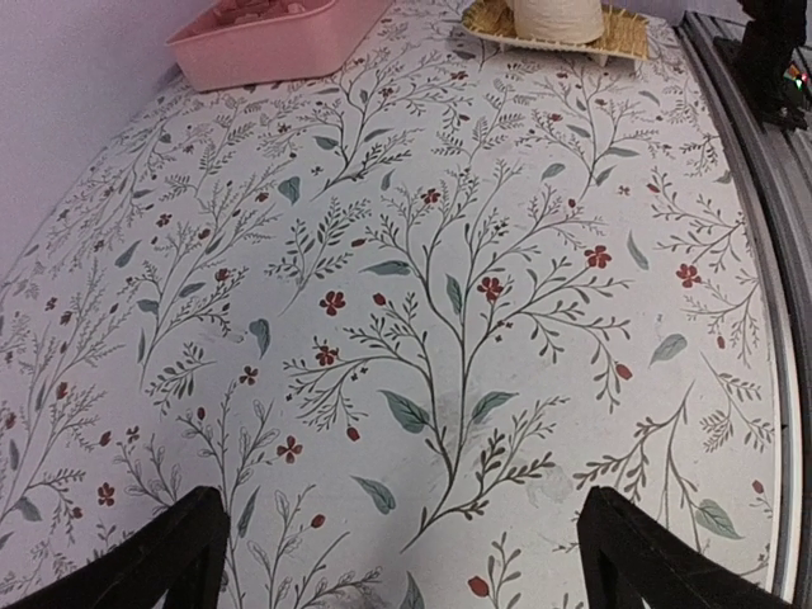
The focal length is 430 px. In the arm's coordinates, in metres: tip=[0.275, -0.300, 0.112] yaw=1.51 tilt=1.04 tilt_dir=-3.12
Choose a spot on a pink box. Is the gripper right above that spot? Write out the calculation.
Pink box: at (302, 45)
Where the gripper would land: (435, 535)
Gap right in the picture ≈ -0.112 m
Gap up in the picture ≈ 0.424 m
Picture right, in the arm's axes = (cos(yaw), sin(yaw)) = (cos(1.51), sin(1.51)) = (0.061, 0.998)
Picture up, in the arm's axes = (-sin(yaw), cos(yaw)) = (-0.998, 0.061)
Move = gap right × picture right + gap up × picture up = -0.112 × (0.061, 0.998) + 0.424 × (-0.998, 0.061) = (-0.430, -0.086) m
New position = tip + move = (0.275, -0.300) + (-0.430, -0.086) = (-0.155, -0.386) m
Length of the move = √((-0.430)² + (-0.086)²) = 0.439 m
Lined up (within 0.02 m)? 0.439 ≥ 0.02, so no
